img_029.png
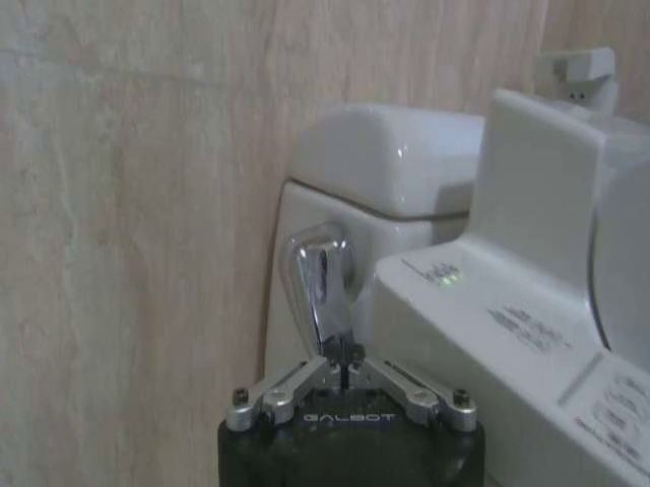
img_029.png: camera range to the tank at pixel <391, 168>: 24 cm
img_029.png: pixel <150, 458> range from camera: 31 cm
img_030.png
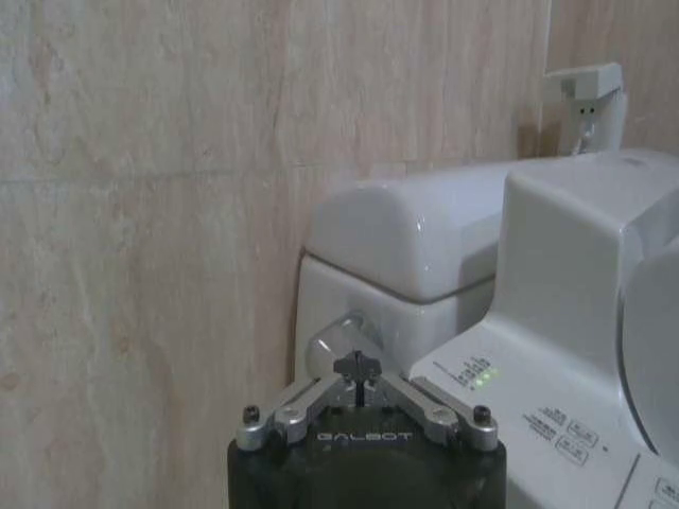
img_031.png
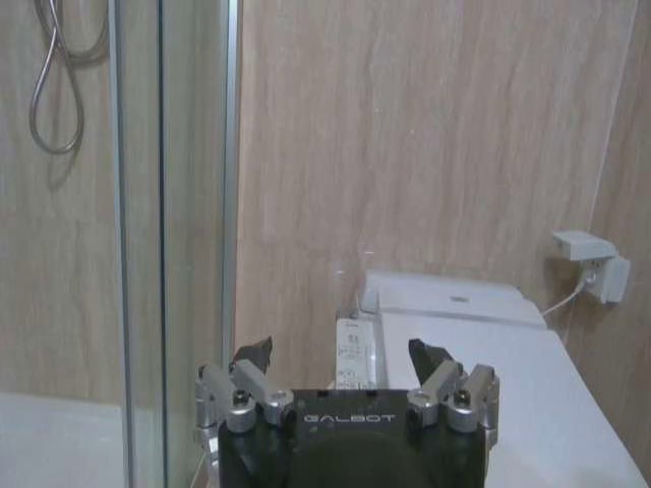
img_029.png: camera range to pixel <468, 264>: 19 cm
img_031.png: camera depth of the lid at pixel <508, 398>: 60 cm
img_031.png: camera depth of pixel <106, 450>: 93 cm
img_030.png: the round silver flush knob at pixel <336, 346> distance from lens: 24 cm
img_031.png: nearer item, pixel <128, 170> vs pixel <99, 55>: Pixel <128, 170>
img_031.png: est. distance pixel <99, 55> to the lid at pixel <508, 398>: 119 cm
